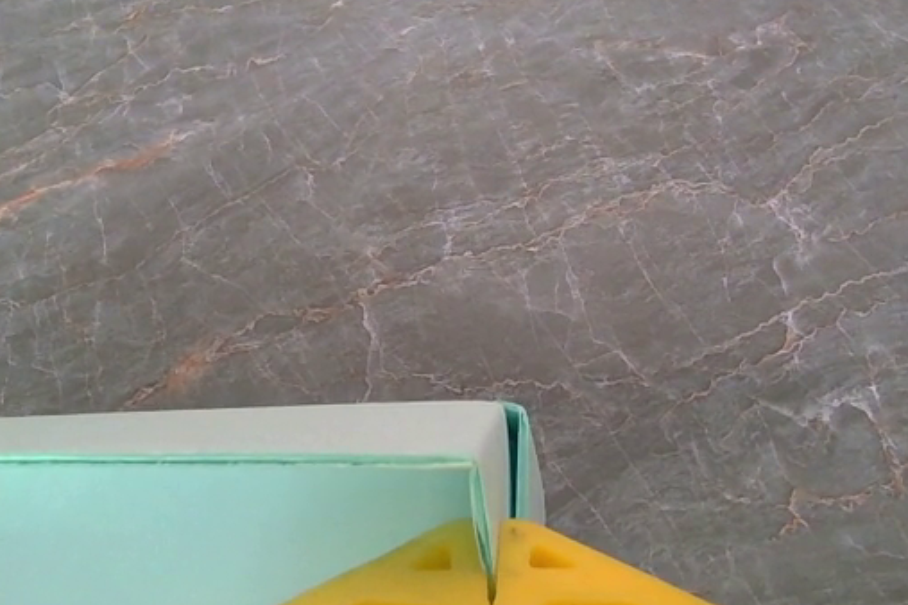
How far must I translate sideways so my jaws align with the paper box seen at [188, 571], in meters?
About 0.046 meters left.

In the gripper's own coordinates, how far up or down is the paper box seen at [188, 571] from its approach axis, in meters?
Estimate: 0.008 meters down.

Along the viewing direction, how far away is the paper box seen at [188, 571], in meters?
The depth is 0.101 meters.

